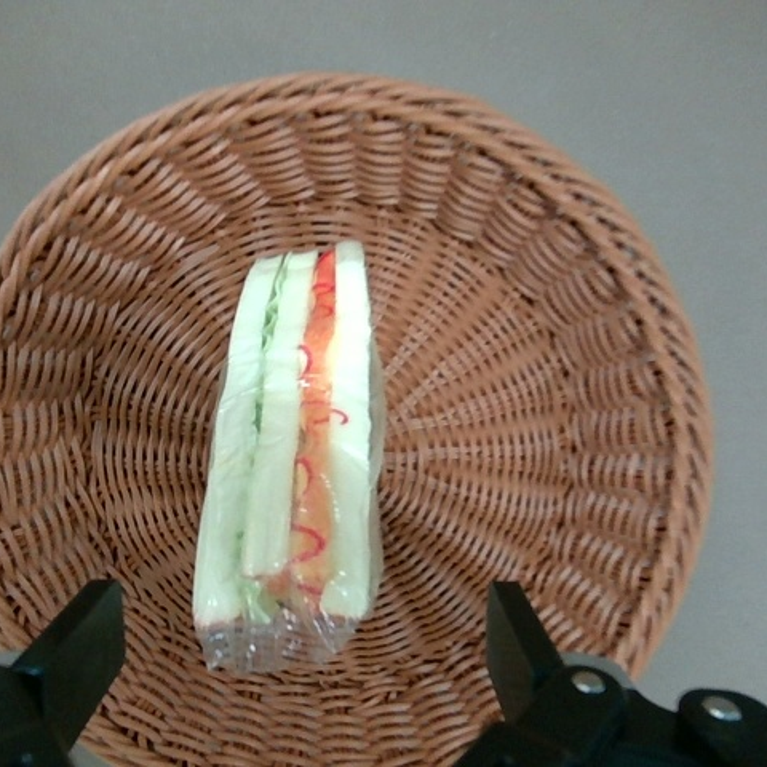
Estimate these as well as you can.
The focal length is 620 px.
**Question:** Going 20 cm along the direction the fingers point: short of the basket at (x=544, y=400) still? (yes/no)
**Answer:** No.

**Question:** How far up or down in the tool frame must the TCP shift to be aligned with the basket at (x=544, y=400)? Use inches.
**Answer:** 1.2 in up.

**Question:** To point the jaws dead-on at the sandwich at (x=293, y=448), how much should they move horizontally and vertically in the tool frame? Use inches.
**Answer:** 0.2 in left, 1.3 in up.

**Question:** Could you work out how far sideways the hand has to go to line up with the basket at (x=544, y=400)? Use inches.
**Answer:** 3.8 in right.

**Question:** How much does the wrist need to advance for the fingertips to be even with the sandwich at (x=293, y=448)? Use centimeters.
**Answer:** 2.1 cm.

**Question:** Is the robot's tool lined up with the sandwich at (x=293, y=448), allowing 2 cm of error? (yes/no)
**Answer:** No.

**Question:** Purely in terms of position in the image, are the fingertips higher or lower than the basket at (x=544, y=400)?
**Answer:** Lower.

